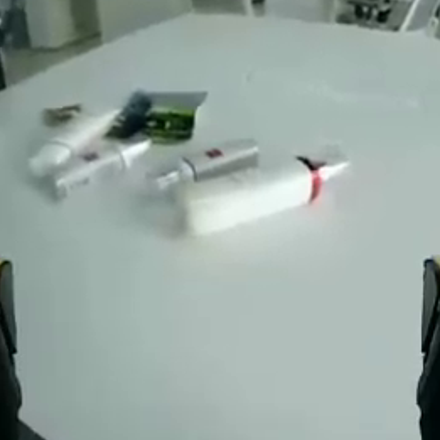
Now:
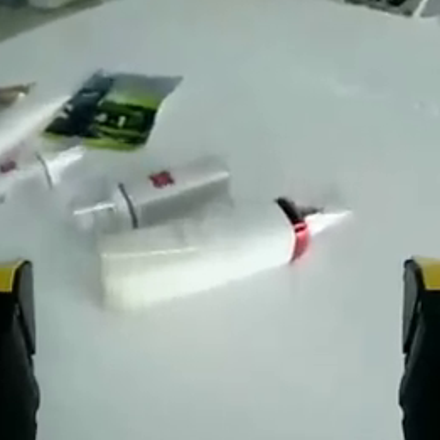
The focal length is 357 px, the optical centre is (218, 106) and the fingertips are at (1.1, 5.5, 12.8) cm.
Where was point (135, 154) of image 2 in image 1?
[184, 144]
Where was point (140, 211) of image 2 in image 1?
[199, 174]
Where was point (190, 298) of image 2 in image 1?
[242, 226]
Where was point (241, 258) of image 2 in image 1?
[276, 198]
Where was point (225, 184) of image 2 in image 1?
[255, 157]
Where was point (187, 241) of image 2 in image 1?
[240, 183]
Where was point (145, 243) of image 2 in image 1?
[210, 189]
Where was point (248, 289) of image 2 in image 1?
[283, 220]
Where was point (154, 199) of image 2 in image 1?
[208, 167]
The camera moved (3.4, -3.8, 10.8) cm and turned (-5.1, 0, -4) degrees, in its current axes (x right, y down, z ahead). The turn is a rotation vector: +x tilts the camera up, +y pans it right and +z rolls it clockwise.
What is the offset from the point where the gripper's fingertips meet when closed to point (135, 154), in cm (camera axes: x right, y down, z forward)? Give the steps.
In image 1: (184, 144)
Lens distortion: small
Corrected for the turn = (184, 144) rotated by (5.1, 0, 4) degrees = (183, 110)
Disparity in x = 183 - 135 = 48 px
Pixels from centre = 183 - 218 = -35 px
Depth = (focal length * move right - pixels from centre * move ahead) / disparity = (357 * 3.4 - (-35) * 10.8) / 48 = (1213.8 - (-378)) / 48 = 1591.8 / 48 = 33.2 cm
Right of the camera: about -7.9 cm
Down from the camera: about 4.5 cm
Offset = (right, down, depth) - fingertips = (-7.9, 4.5, 33.2) - (1.1, 5.5, 12.8) = (-9.0, -1.0, 20.4) cm
Between the fingers? no
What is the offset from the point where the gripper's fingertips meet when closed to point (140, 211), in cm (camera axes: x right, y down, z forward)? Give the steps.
In image 1: (199, 174)
Lens distortion: small
Corrected for the turn = (199, 174) rotated by (5.1, 0, 4) degrees = (196, 140)
Disparity in y = 140 - 211 = -71 px
Pixels from centre = 140 - 106 = 34 px
Depth = (focal length * move down - pixels from centre * move ahead) / disparity = (357 * (-3.8) - 34 * 10.8) / (-71) = (-1356.6 - 367.2) / (-71) = -1723.8 / (-71) = 24.3 cm
Right of the camera: about -5.6 cm
Down from the camera: about 7.5 cm
Offset = (right, down, depth) - fingertips = (-5.6, 7.5, 24.3) - (1.1, 5.5, 12.8) = (-6.7, 2.0, 11.5) cm
Between the fingers? no
